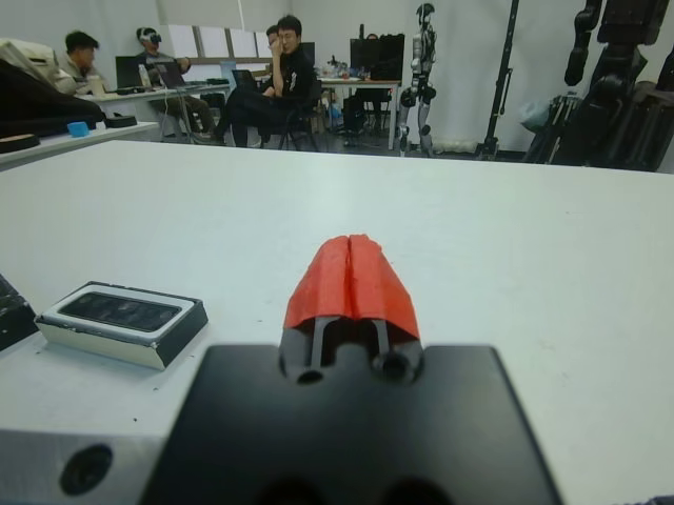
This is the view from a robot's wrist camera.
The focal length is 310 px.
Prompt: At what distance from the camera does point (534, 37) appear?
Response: Depth: 2412 millimeters.

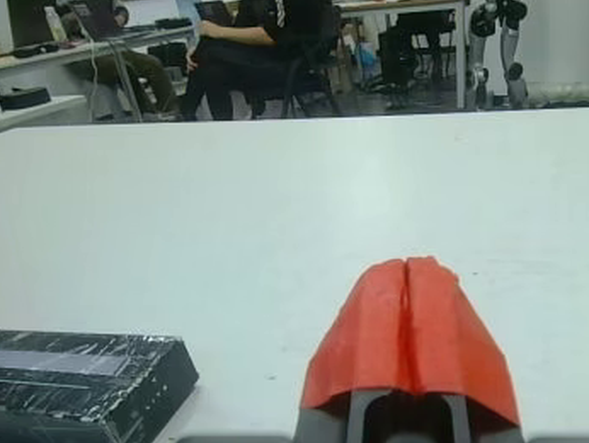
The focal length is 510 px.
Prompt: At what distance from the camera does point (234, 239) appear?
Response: Depth: 420 millimeters.

